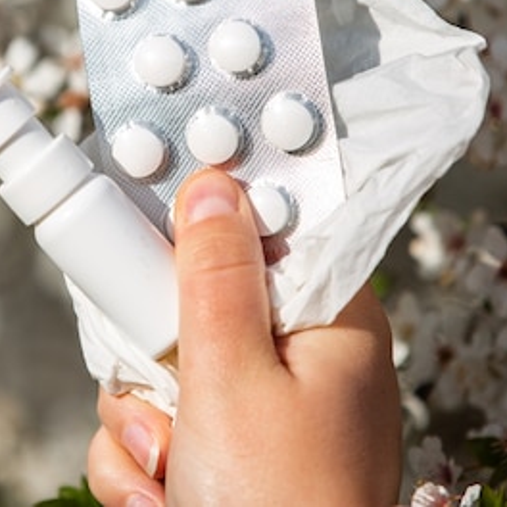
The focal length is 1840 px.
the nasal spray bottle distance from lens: 48.6 cm.
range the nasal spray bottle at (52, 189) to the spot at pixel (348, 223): 8.0 cm.
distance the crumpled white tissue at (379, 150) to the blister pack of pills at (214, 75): 5.0 cm.
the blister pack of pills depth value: 51.5 cm.
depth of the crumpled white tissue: 50.8 cm.
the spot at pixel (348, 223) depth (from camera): 49.3 cm.
